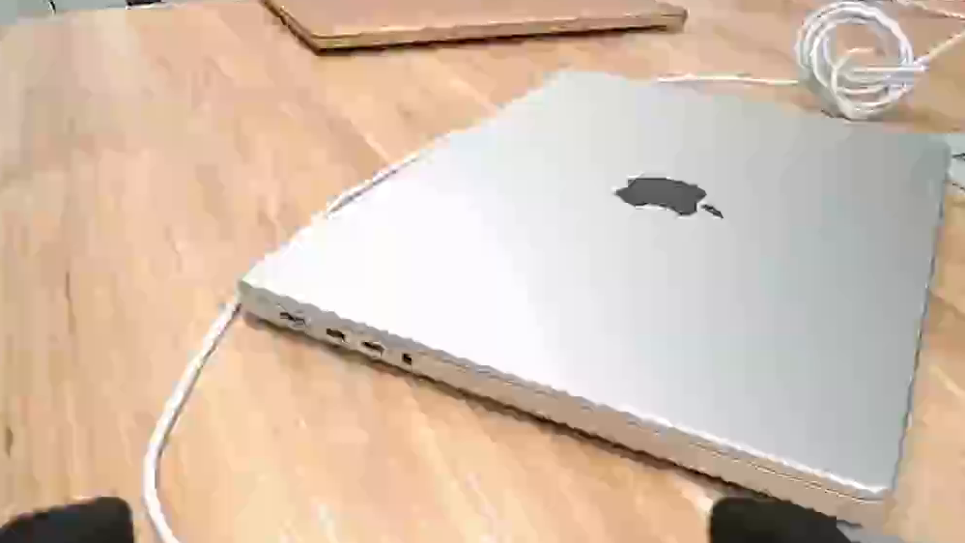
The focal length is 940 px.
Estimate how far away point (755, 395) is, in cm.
27.8
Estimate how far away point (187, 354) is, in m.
0.321
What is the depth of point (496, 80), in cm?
59.7
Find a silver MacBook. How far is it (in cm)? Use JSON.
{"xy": [688, 275], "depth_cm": 34.1}
